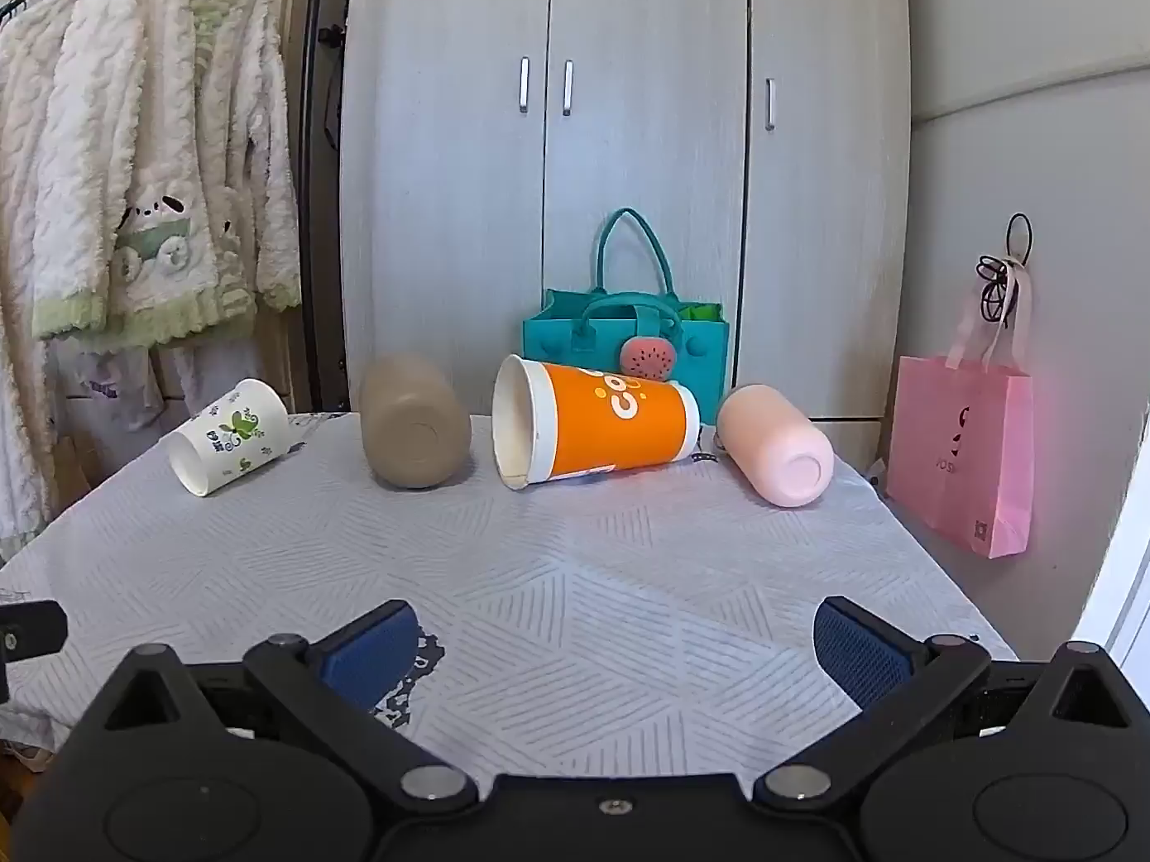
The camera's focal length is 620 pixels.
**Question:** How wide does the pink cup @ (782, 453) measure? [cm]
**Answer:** 5.9 cm wide.

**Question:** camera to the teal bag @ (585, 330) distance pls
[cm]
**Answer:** Looks like 84.3 cm.

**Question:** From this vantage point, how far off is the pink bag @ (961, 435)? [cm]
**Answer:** The depth is 85.1 cm.

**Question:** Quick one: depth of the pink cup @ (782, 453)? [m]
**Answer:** About 0.393 m from the camera.

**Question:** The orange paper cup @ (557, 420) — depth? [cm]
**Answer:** Estimated at 38.9 cm.

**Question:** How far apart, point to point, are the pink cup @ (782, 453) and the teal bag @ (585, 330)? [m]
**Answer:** Roughly 0.507 m.

